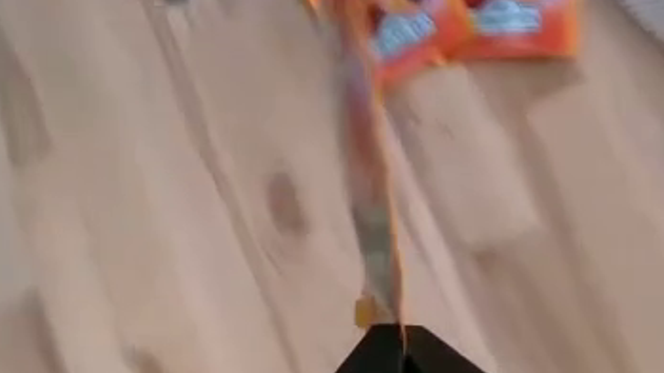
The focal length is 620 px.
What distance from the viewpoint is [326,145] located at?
311 millimetres

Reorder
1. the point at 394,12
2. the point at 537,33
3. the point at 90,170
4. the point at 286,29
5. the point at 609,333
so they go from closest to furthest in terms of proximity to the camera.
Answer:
the point at 609,333 < the point at 537,33 < the point at 394,12 < the point at 286,29 < the point at 90,170

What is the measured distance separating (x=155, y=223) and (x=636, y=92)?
0.805ft

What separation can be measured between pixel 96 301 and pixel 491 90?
0.24 metres

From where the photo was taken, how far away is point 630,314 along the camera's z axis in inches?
10.13

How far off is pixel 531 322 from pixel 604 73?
0.379 feet

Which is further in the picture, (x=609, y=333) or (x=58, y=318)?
(x=58, y=318)

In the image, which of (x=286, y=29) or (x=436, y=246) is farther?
(x=286, y=29)

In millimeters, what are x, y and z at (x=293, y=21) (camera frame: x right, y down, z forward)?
(-19, -84, 326)

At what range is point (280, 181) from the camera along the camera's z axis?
31.6cm

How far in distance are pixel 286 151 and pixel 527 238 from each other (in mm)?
126

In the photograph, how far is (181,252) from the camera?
12.89 inches

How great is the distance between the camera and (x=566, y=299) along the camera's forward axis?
266mm

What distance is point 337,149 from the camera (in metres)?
0.31

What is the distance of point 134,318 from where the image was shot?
0.33m

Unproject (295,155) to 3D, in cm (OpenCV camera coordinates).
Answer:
(-1.8, -1.5, 31.5)

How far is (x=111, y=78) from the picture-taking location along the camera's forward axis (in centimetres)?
35.7

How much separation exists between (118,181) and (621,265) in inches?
10.23

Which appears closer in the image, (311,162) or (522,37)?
(522,37)

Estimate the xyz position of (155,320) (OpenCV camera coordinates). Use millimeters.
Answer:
(-94, 72, 326)

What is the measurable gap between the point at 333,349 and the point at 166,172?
132 millimetres

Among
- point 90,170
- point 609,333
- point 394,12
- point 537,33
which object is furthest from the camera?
point 90,170

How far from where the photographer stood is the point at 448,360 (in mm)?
86
